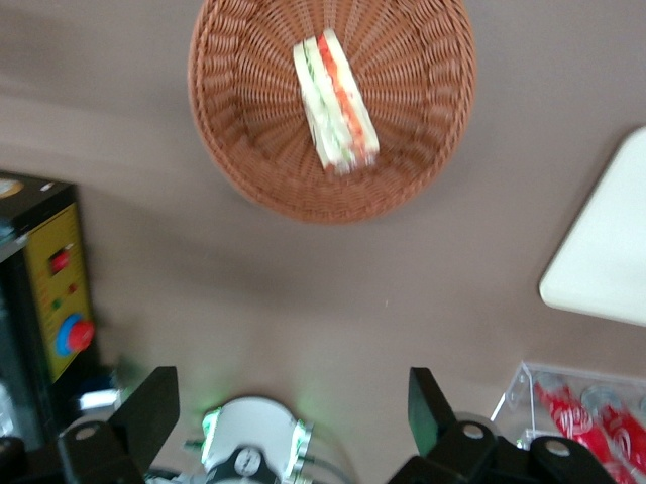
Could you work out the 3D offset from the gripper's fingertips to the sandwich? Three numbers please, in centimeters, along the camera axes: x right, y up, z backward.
(2.2, 19.3, -21.1)
